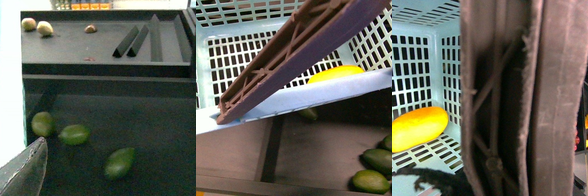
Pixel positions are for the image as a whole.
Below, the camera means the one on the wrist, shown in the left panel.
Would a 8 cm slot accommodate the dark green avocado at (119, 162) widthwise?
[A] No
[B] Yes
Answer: B
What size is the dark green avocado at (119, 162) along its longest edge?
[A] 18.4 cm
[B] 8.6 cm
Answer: B
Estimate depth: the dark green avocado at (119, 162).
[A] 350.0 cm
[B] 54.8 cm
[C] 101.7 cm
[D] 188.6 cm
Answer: B
